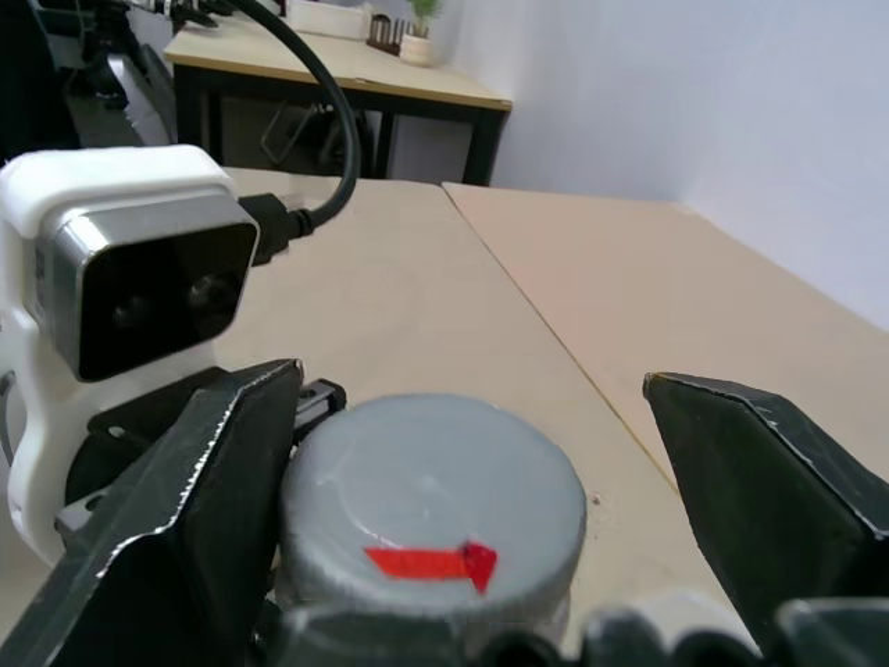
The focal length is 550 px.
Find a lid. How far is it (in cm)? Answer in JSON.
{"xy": [432, 517], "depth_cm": 7.3}
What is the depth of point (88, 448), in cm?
13.6
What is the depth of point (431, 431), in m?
0.088
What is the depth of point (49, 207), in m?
0.100
